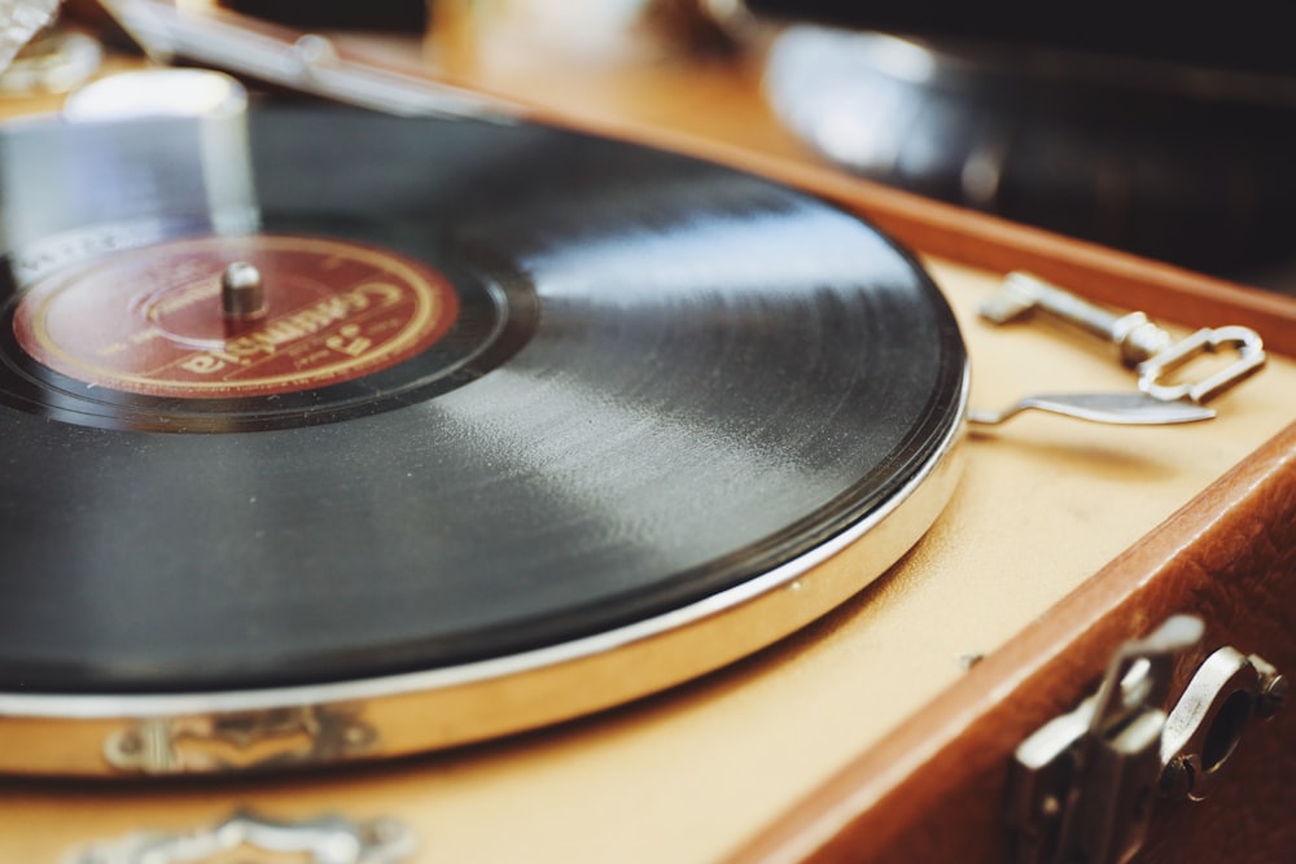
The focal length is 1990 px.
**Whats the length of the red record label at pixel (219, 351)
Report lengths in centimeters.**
roughly 7.8 centimetres

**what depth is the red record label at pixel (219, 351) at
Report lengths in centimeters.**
roughly 34.0 centimetres

